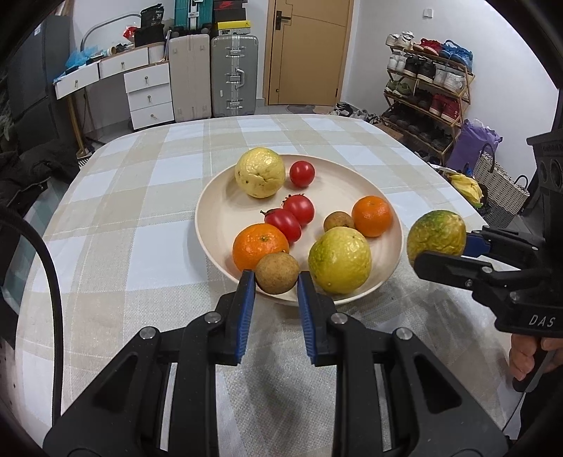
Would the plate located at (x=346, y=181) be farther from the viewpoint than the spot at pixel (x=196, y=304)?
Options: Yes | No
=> Yes
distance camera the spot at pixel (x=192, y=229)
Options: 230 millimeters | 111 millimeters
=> 230 millimeters
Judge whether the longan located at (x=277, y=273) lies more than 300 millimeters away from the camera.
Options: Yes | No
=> No
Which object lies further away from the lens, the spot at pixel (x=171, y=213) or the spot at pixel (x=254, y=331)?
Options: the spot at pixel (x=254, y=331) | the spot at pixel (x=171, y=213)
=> the spot at pixel (x=171, y=213)
